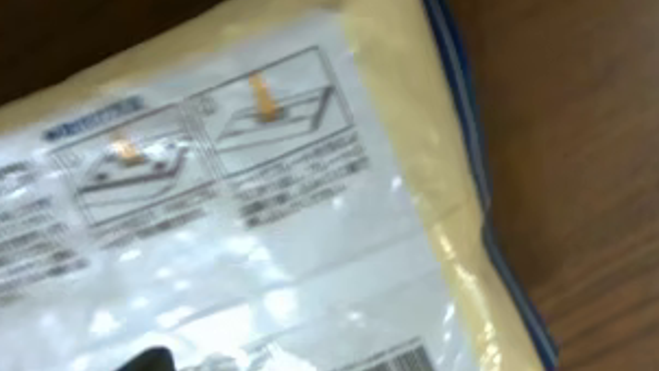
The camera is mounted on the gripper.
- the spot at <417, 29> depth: 15 cm
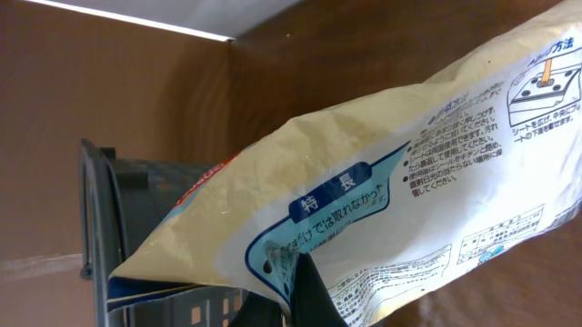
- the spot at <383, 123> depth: 10 cm
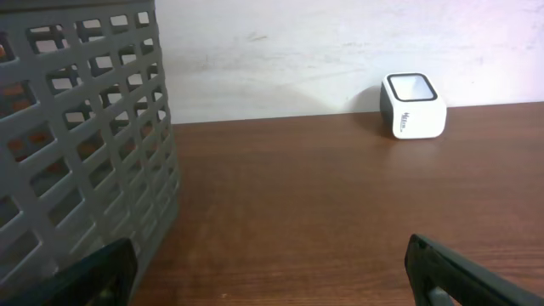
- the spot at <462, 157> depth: 44 cm
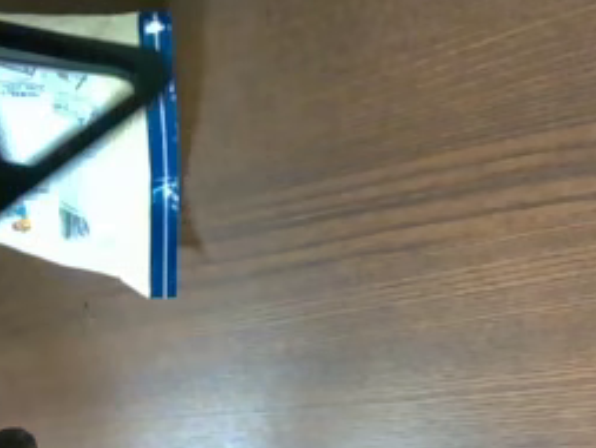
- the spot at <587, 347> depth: 29 cm
